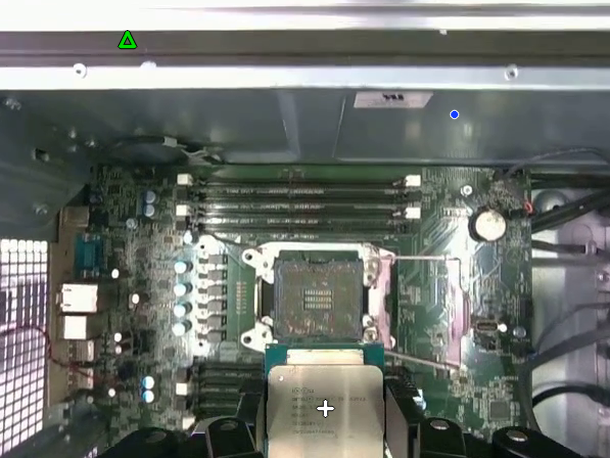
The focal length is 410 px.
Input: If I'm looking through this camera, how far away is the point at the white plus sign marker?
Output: 14.3 cm
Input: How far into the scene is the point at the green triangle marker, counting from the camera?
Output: 13.1 cm
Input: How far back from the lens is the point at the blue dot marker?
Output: 18.2 cm
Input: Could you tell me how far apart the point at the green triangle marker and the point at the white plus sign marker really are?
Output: 14.2 cm
